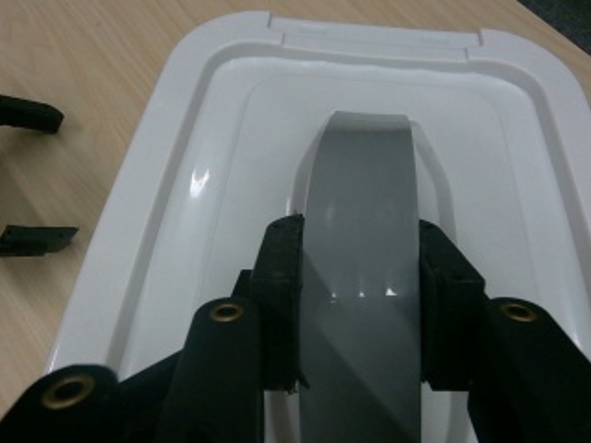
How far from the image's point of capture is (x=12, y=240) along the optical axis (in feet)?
0.815

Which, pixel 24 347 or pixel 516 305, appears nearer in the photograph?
pixel 516 305

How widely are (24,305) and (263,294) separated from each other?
0.264 m

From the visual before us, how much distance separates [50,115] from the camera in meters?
0.303

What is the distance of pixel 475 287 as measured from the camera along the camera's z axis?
0.073 meters

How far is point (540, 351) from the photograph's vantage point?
0.195 ft

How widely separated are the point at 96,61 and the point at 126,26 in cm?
4.2

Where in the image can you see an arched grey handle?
[359,176]

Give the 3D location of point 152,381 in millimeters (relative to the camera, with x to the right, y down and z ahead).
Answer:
(-23, 26, 67)

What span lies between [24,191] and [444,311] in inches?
12.65

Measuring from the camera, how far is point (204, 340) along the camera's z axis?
2.53 inches

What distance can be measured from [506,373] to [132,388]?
2.29 inches

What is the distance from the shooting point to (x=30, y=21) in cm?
35.5

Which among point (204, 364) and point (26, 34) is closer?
point (204, 364)

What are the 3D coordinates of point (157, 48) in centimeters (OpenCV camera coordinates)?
(-11.4, -14.4, 34.0)

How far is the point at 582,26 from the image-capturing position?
1127 millimetres

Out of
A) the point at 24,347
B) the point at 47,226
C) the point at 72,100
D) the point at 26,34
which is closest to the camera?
the point at 24,347

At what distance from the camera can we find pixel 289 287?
7.6cm
